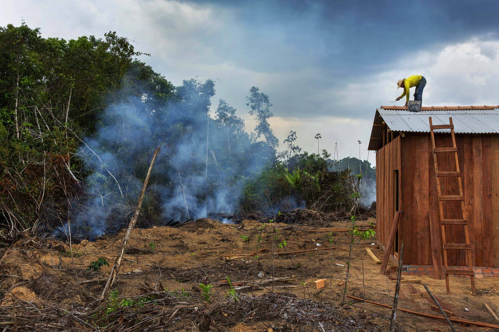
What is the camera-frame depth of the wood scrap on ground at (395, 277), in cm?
658.2
